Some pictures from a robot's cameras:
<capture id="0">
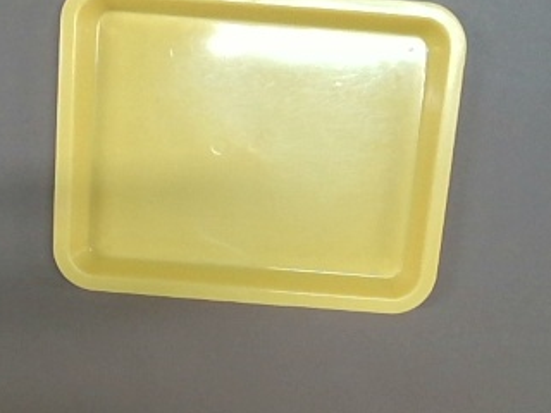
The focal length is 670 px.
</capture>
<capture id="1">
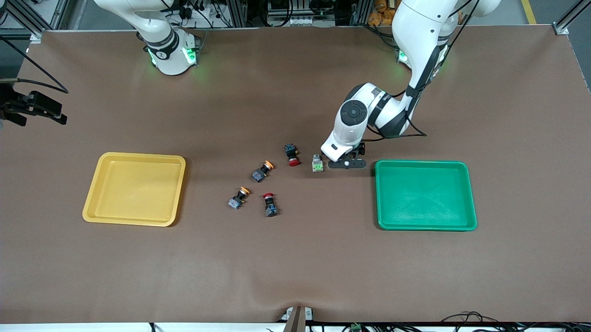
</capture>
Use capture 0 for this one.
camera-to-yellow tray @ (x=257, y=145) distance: 588 mm
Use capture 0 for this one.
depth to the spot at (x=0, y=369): 613 mm
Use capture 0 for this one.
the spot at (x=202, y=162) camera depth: 589 mm
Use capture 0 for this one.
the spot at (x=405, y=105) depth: 587 mm
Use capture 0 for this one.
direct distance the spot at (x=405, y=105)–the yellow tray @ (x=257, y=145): 133 mm
